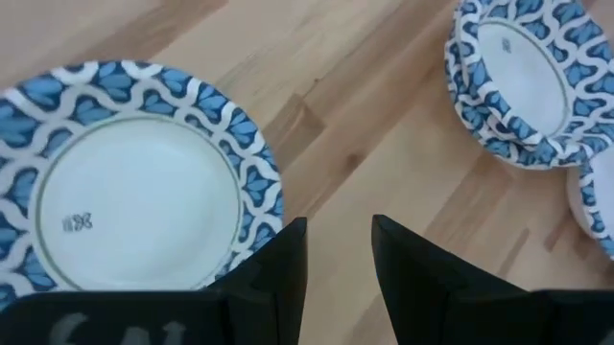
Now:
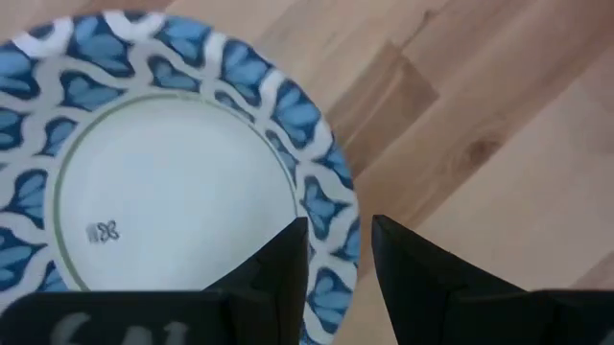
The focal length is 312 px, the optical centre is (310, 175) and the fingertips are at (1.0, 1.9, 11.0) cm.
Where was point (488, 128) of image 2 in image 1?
[356, 146]
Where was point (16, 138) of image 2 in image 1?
[27, 140]
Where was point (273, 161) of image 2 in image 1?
[221, 164]
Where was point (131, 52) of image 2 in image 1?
[135, 85]
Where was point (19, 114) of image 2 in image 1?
[37, 122]
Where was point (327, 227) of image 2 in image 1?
[263, 196]
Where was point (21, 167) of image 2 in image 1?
[23, 163]
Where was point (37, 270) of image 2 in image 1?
[19, 252]
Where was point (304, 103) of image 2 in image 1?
[247, 121]
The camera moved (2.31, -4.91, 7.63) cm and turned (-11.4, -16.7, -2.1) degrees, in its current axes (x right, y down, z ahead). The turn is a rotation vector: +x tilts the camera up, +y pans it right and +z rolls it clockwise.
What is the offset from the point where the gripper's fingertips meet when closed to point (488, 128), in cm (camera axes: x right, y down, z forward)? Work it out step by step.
Same point in image 1: (356, 146)
Lens distortion: small
Without the rotation = (356, 146) rotated by (11.4, 16.7, 2.1) degrees = (463, 79)
Parallax in y = 79 - 128 = -49 px
Pixels from centre = 79 - 175 = -96 px
Depth = (focal length * move down - pixels from centre * move ahead) / parallax = (312 * (-4.91) - (-96) * 7.63) / (-49) = (-1531.92 - (-732.48)) / (-49) = -799.44 / (-49) = 16.3 cm
Right of the camera = (x - centre x) * depth / focal length = (488 - 310) * 16.3 / 312 = 9.3 cm
Down from the camera = (y - centre y) * depth / focal length = (128 - 175) * 16.3 / 312 = -2.5 cm
From the fingertips = (right, down, depth) - fingertips = (9.3, -2.5, 16.3) - (1.0, 1.9, 11.0) = (8.3, -4.4, 5.3) cm
Would the fingertips close on that exact spot? no
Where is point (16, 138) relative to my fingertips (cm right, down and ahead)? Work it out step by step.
Same point in image 1: (27, 140)
Lens distortion: small
Without the rotation = (27, 140) rotated by (11.4, 16.7, 2.1) degrees = (156, 80)
Parallax in x = 156 - 16 = 140 px
Pixels from centre = 156 - 310 = -154 px
Depth = (focal length * move right - pixels from centre * move ahead) / parallax = (312 * 2.31 - (-154) * 7.63) / 140 = (720.72 - (-1175.02)) / 140 = 1895.74 / 140 = 13.5 cm
Right of the camera ~ -12.9 cm
Down from the camera ~ -1.6 cm
From the fingertips = (right, down, depth) - fingertips = (-12.9, -1.6, 13.5) - (1.0, 1.9, 11.0) = (-13.9, -3.5, 2.5) cm
Would the fingertips close on that exact spot? no
